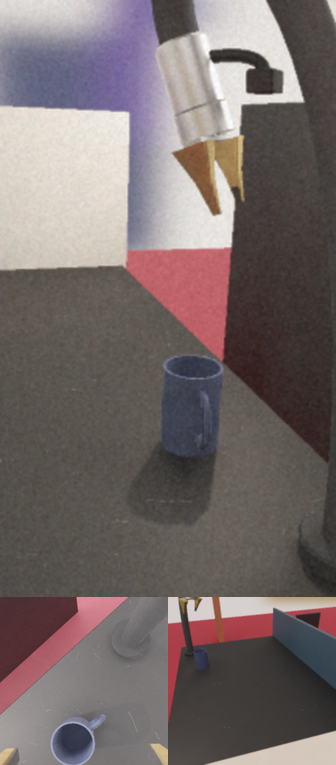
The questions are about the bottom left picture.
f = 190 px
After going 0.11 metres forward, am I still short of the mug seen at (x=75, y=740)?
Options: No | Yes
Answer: Yes
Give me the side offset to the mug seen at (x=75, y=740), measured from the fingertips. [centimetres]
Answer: left: 1.4 centimetres
